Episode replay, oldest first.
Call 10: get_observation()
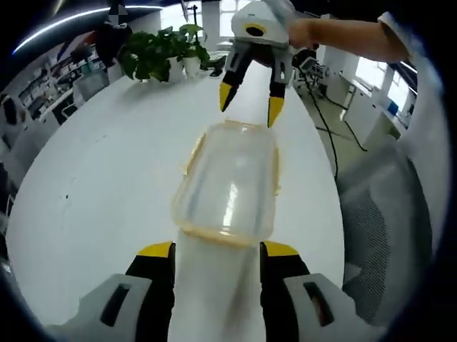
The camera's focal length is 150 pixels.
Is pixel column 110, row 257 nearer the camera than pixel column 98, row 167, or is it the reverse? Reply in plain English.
Pixel column 110, row 257 and pixel column 98, row 167 differ in depth, and the closer of them is pixel column 110, row 257.
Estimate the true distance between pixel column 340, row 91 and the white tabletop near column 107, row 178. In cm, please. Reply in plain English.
The vector from pixel column 340, row 91 to the white tabletop near column 107, row 178 has a length of 396.4 centimeters.
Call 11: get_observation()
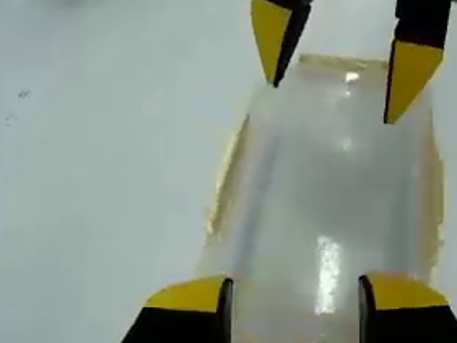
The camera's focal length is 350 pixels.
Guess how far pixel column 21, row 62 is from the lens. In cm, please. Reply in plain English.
The distance between the camera and pixel column 21, row 62 comes out to 45.1 centimeters.
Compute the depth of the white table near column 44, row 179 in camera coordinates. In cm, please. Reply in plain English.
The camera sees the white table near column 44, row 179 at a depth of 32.2 centimeters.
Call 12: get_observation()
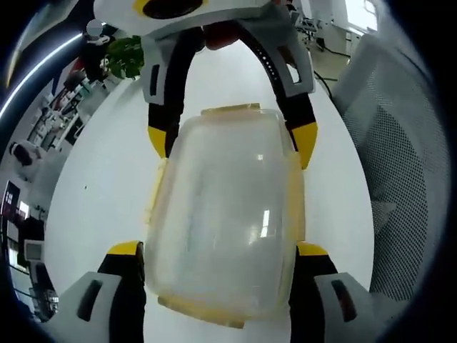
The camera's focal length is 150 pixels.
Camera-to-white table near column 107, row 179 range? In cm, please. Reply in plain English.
The camera is separated from the white table near column 107, row 179 by 28.2 centimeters.
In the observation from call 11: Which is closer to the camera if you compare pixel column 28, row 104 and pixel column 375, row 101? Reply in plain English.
Between pixel column 28, row 104 and pixel column 375, row 101, the one that comes first in depth is pixel column 375, row 101.
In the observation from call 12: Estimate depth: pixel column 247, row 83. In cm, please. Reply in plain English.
The camera sees pixel column 247, row 83 at a depth of 28.4 centimeters.
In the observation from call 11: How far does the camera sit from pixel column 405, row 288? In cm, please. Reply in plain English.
The camera is separated from pixel column 405, row 288 by 9.2 centimeters.
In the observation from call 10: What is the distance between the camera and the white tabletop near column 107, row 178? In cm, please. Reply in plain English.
Measured from the camera, the white tabletop near column 107, row 178 is 25.2 centimeters away.
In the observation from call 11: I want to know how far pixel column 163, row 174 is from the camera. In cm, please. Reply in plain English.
From where the picture was taken, pixel column 163, row 174 is about 28.3 centimeters away.
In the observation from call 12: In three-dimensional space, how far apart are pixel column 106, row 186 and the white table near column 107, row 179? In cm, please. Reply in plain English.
Pixel column 106, row 186 and the white table near column 107, row 179 are 2.4 centimeters apart.
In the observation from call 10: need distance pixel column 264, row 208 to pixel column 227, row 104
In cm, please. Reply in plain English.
From pixel column 264, row 208 to pixel column 227, row 104 it is 17.9 centimeters.
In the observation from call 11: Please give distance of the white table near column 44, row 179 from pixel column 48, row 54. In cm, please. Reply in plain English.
The distance separating the white table near column 44, row 179 and pixel column 48, row 54 is roughly 21.4 centimeters.
